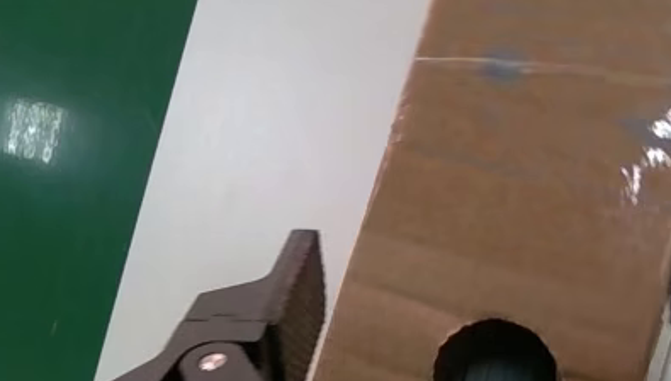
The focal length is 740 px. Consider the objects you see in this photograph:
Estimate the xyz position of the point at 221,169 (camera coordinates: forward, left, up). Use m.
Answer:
(0.404, 0.057, 0.010)

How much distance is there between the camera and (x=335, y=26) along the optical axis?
396 millimetres

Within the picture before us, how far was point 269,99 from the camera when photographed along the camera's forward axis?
401mm

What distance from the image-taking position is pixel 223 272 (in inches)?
15.52

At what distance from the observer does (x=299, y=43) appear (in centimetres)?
40.0

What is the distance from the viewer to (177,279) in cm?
40.1

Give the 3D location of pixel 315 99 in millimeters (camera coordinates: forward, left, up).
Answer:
(393, 9, 46)

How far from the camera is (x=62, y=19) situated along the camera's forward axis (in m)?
0.449

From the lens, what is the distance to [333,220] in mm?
378

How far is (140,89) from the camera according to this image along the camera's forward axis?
426 millimetres

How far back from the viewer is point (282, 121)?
0.397 meters

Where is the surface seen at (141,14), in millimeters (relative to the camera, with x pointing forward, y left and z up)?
(433, 103, 95)
